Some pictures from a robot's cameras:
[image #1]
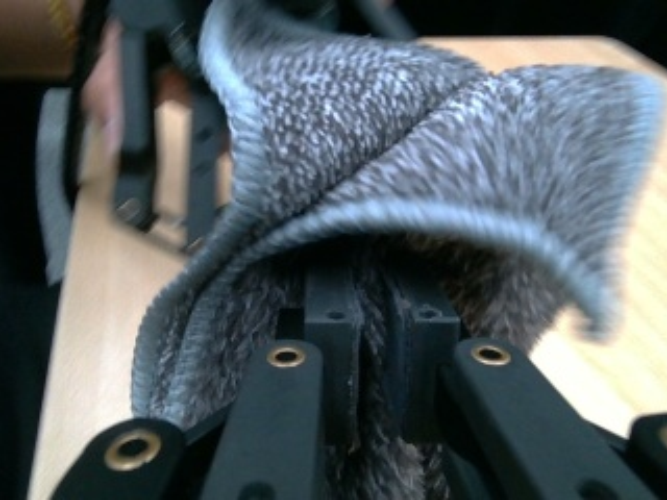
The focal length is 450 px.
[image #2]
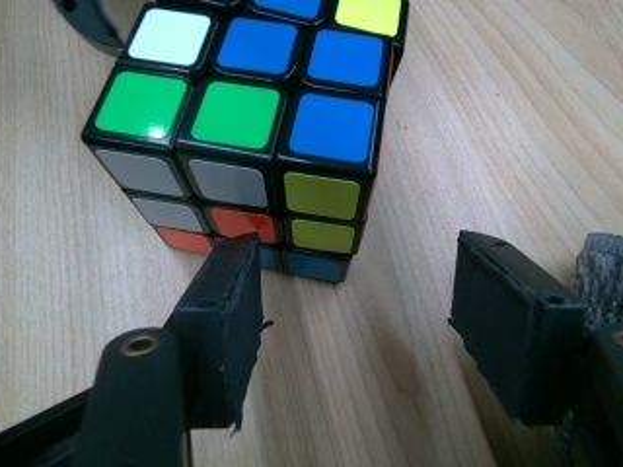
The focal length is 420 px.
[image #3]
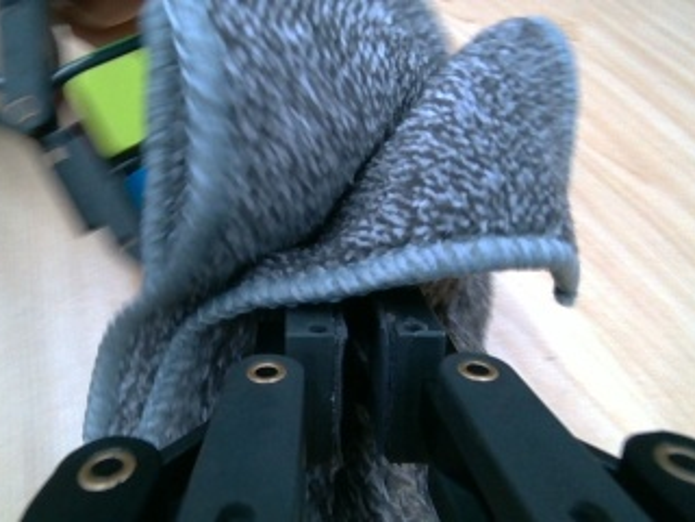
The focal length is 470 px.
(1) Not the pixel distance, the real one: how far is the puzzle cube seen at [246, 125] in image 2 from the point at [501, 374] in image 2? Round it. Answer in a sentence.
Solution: The real-world distance between the puzzle cube seen at [246, 125] in image 2 and the point at [501, 374] in image 2 is approximately 6 cm.
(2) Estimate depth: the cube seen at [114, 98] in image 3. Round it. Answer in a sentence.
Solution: Judging by eye, the cube seen at [114, 98] in image 3 is 11 cm from the camera.
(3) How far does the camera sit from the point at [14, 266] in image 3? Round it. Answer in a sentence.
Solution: The point at [14, 266] in image 3 appears at a camera distance of 19 cm.
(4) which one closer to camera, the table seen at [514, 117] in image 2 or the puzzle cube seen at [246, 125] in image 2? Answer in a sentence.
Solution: Depth-wise, of the table seen at [514, 117] in image 2 and the puzzle cube seen at [246, 125] in image 2, the nearer is the puzzle cube.
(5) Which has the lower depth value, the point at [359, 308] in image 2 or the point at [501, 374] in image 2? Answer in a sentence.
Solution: Looking at the point at [359, 308] in image 2 and the point at [501, 374] in image 2, what sits nearer the lens is the point at [501, 374] in image 2.
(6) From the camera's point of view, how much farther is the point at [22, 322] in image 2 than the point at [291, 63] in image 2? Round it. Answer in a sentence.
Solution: Behind the point at [291, 63] in image 2, at a greater camera distance, sits the point at [22, 322] in image 2, by 4 cm.
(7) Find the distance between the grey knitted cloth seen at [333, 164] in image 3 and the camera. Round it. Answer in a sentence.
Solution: The camera sees the grey knitted cloth seen at [333, 164] in image 3 at a depth of 9 cm.
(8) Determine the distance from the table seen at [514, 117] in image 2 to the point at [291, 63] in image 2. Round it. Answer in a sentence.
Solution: Measured in 3D, the distance from the table seen at [514, 117] in image 2 to the point at [291, 63] in image 2 is 12 cm.
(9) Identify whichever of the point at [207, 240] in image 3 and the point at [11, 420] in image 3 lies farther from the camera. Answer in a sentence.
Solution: Of the point at [207, 240] in image 3 and the point at [11, 420] in image 3, the one sitting further away is the point at [11, 420] in image 3.
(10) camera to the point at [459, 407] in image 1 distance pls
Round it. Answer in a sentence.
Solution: The point at [459, 407] in image 1 appears at a camera distance of 7 cm.
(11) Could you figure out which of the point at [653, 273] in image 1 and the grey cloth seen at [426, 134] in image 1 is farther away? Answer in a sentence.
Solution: For the point at [653, 273] in image 1 versus the grey cloth seen at [426, 134] in image 1, the deeper object is the point at [653, 273] in image 1.
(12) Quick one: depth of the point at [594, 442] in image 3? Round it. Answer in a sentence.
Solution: The distance from the camera to the point at [594, 442] in image 3 is 18 cm.
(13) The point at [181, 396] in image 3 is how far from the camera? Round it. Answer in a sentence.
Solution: From the lens, the point at [181, 396] in image 3 is about 9 cm away.
